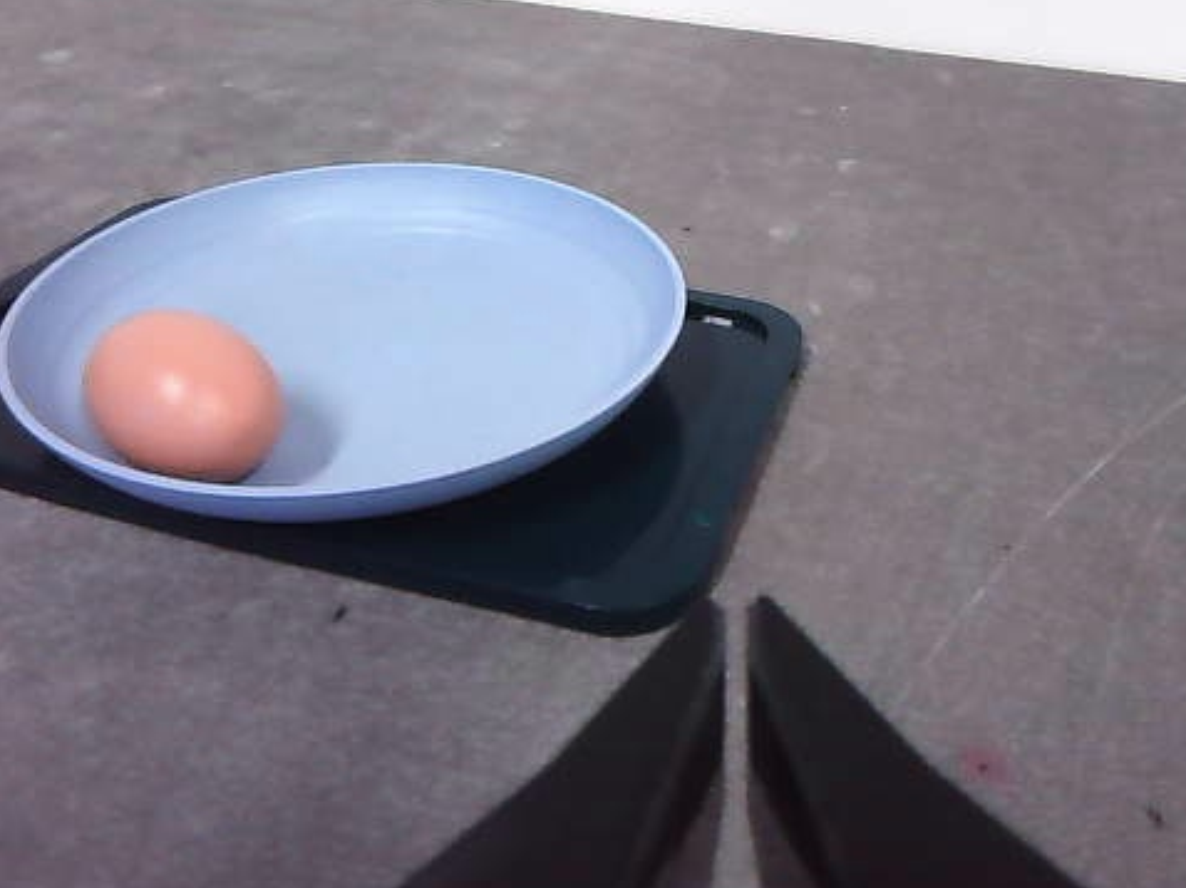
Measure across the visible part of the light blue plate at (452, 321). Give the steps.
True span ≈ 18.8 cm
Opposite edges: (3, 394), (682, 289)
Span in the image = √((682 - 3)² + (394 - 289)²) = 687 px
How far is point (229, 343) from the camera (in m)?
0.30
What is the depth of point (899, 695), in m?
0.27
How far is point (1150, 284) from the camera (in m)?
0.46
